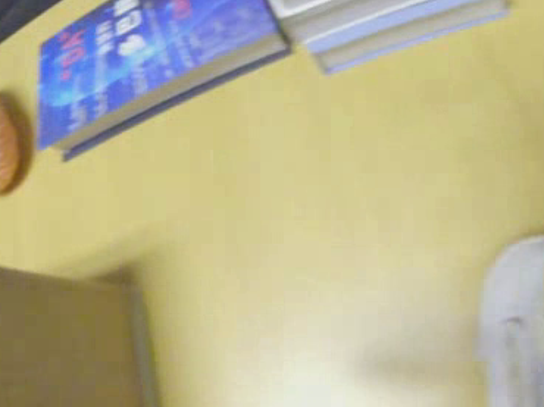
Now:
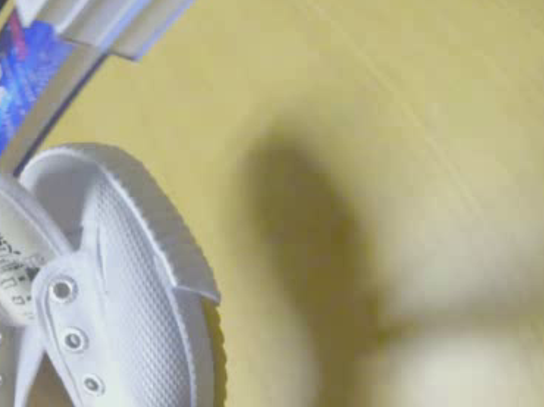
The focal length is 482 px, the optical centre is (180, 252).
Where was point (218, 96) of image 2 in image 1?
[415, 144]
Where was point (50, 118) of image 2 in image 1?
[193, 87]
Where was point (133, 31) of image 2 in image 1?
[351, 46]
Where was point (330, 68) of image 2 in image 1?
[532, 165]
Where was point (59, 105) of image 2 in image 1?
[212, 78]
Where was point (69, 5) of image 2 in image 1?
out of view
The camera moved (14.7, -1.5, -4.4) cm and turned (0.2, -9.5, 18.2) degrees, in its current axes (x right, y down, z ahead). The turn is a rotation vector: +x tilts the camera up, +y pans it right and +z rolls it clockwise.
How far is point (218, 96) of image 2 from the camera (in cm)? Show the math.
Match in image 1: (415, 144)
Lens distortion: too large to triangulate
Depth by eye ≈ 31.3 cm
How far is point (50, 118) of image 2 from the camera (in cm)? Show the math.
Match in image 1: (193, 87)
Lens distortion: too large to triangulate
Depth by eye ≈ 44.8 cm
